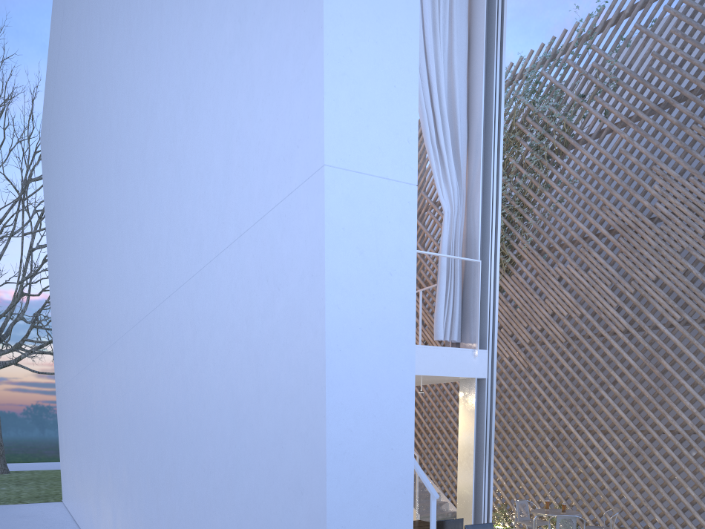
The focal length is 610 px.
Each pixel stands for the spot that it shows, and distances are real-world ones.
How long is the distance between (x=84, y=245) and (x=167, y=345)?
2503 millimetres

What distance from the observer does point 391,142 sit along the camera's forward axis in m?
1.25

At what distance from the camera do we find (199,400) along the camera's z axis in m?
1.80

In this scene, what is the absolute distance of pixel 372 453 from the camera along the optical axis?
1099 mm

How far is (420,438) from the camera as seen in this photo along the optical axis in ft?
21.4

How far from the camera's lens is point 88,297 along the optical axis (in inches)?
168

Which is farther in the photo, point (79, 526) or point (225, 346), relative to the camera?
point (79, 526)

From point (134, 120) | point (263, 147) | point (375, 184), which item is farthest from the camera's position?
point (134, 120)

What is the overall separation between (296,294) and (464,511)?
2.77 metres

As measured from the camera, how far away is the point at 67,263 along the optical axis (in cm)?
562

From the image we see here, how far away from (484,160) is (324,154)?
2.99 metres

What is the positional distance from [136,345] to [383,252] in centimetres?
185

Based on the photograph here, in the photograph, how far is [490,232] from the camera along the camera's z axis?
389 centimetres

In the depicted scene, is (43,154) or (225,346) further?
(43,154)

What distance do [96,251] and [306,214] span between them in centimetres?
298

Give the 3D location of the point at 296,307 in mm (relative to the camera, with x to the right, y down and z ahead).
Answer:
(-107, 79, 1228)

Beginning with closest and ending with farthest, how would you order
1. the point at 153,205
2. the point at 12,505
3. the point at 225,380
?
1. the point at 225,380
2. the point at 153,205
3. the point at 12,505

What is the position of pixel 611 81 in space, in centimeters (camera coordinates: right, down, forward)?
(199, -130, 560)

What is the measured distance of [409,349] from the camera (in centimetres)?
119

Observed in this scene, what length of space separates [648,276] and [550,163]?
144 centimetres

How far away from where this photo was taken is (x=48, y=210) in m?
7.50

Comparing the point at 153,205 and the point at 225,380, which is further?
the point at 153,205

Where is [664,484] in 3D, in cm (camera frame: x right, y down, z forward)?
(235, 155, 435)
